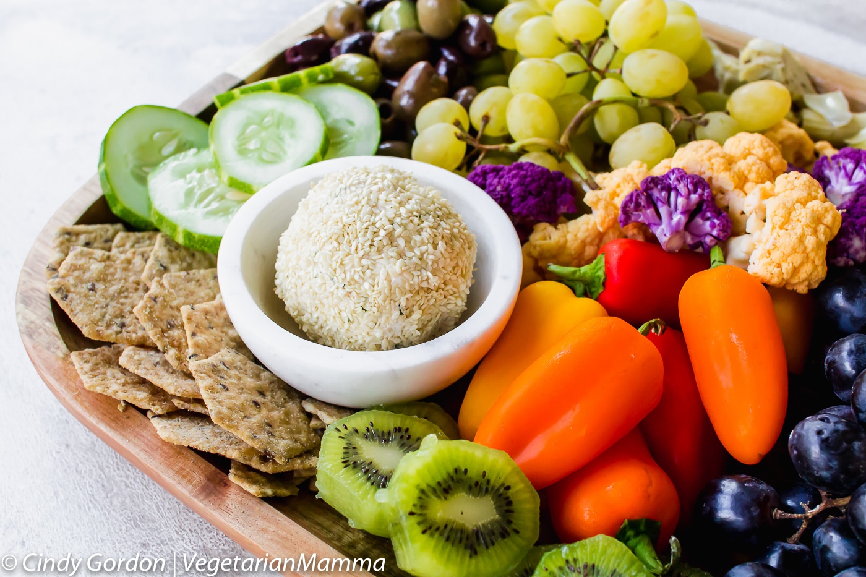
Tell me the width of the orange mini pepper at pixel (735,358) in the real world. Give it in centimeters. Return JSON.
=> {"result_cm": 3}
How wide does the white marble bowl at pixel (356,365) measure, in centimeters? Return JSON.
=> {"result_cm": 10}
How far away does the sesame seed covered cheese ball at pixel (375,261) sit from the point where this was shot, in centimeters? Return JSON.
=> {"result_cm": 30}
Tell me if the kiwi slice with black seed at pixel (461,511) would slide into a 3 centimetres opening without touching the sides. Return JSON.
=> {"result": false}
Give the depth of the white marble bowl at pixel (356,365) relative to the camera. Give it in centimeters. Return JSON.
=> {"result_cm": 30}
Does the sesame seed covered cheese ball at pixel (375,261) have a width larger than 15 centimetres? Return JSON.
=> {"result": false}
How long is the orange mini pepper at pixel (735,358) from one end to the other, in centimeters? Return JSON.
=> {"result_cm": 7}
